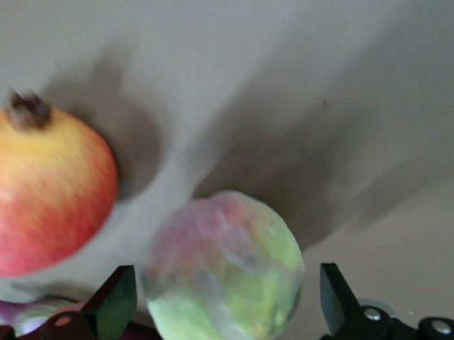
> Picture this frame reflected across its horizontal center line. On which side of the red fruit near (45, 191), left or right, does the blushed fruit near (224, 268) land?
Right.
> After rotating the image 360 degrees, does the blushed fruit near (224, 268) appear to the left of the red fruit near (45, 191)?
No.
> Picture a shutter sliding down over the image from the top. Which gets covered first: the blushed fruit near (224, 268) or the red fruit near (45, 191)?
The red fruit.
